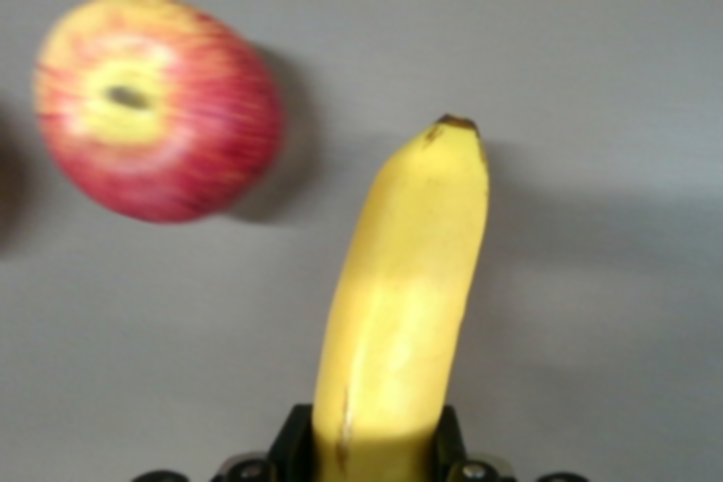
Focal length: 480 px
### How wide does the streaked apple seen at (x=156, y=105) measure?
2.7 inches

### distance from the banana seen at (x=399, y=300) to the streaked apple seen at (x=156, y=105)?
3.7 inches

